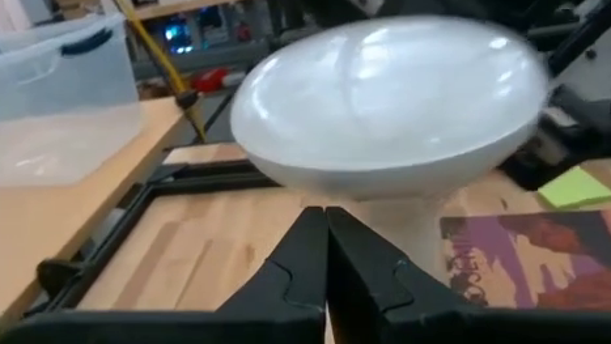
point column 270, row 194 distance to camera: 676 mm
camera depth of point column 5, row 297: 525 mm
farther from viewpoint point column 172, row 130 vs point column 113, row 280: Point column 172, row 130
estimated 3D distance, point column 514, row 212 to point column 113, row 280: 516 mm
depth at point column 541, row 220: 499 mm
